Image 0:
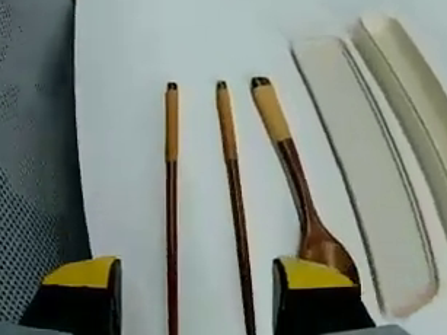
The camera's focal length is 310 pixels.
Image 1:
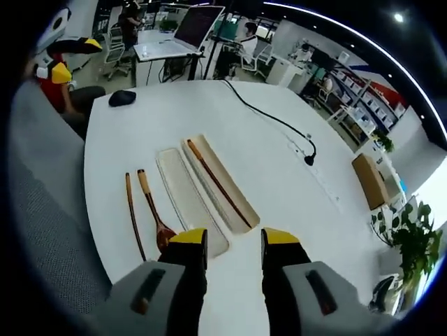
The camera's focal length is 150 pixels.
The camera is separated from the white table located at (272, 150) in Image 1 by 42.5 cm.
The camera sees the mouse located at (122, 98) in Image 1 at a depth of 33.6 cm.
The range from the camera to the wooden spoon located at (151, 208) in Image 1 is 22.2 cm.
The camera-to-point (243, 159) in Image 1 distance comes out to 36.5 cm.
